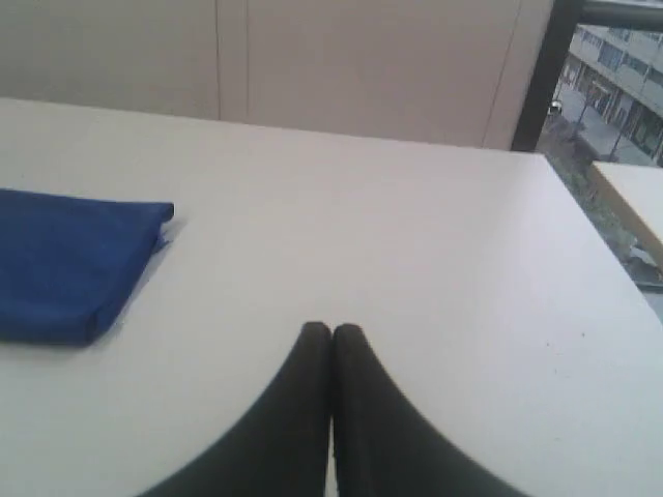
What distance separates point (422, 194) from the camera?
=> 592 mm
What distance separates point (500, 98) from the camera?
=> 879 mm
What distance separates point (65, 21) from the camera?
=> 833 mm
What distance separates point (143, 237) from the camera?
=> 462 mm
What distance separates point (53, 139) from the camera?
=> 649 mm
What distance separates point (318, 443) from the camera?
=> 73 mm
